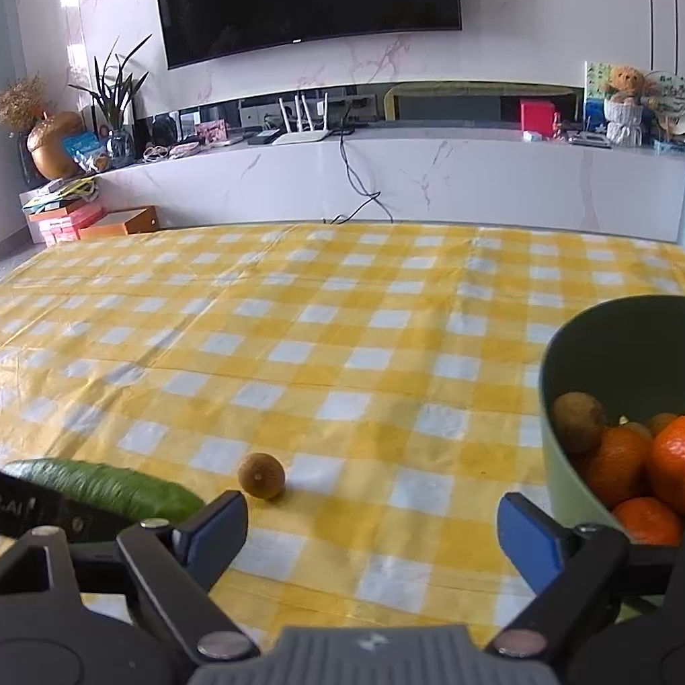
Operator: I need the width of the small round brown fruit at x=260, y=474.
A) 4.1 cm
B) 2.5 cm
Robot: B
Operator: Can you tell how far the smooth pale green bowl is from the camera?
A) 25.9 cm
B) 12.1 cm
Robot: A
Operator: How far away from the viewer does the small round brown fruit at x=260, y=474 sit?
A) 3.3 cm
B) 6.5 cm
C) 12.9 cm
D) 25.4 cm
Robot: D
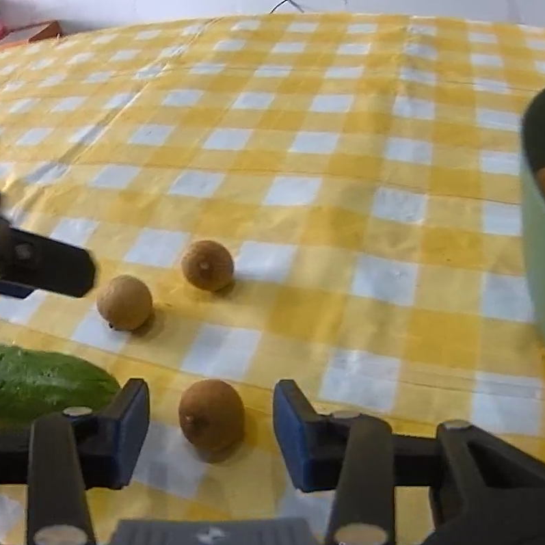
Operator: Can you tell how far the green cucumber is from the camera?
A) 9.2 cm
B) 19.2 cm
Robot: B
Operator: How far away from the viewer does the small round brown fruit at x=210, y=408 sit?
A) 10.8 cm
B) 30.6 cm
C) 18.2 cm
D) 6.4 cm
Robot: C
